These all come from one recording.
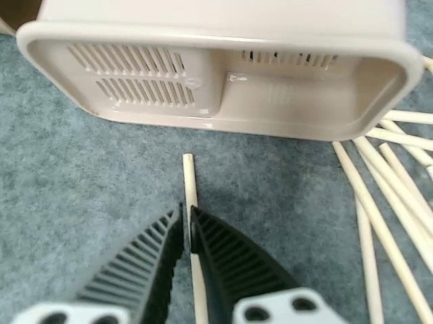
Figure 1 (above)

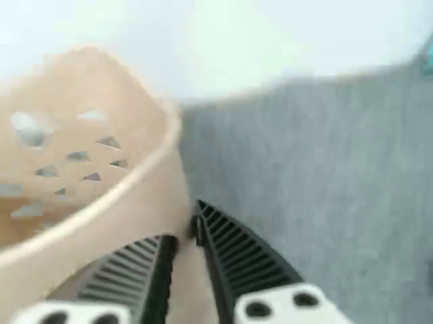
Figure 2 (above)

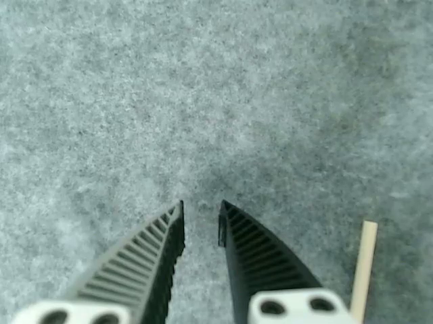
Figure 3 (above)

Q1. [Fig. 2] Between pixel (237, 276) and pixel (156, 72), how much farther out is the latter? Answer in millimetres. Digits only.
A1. 216

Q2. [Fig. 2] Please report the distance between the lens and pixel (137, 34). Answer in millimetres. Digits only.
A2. 272

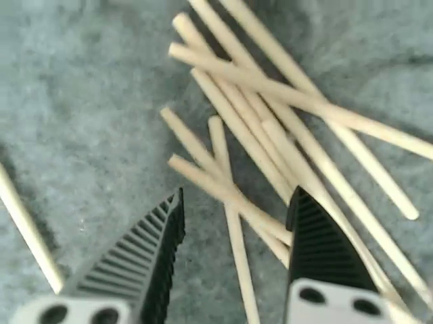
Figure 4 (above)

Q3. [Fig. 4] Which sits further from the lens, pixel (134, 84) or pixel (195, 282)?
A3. pixel (195, 282)

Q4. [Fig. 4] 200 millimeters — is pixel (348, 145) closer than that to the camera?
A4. yep

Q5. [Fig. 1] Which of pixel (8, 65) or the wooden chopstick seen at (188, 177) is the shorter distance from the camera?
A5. wooden chopstick seen at (188, 177)

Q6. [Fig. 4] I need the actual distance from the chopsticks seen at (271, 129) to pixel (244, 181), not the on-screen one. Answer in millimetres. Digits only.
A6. 26

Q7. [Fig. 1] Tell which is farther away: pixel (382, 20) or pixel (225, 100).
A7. pixel (225, 100)

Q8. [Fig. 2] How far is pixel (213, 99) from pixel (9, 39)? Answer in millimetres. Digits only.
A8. 186

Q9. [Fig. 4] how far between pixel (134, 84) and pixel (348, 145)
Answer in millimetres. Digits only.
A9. 89

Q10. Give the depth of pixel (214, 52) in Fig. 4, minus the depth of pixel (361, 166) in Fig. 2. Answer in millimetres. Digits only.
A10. -188

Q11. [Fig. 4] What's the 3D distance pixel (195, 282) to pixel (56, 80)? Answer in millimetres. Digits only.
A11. 103

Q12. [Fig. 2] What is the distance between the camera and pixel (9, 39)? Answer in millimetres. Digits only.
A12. 245

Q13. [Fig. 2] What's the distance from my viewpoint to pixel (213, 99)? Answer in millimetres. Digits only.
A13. 329

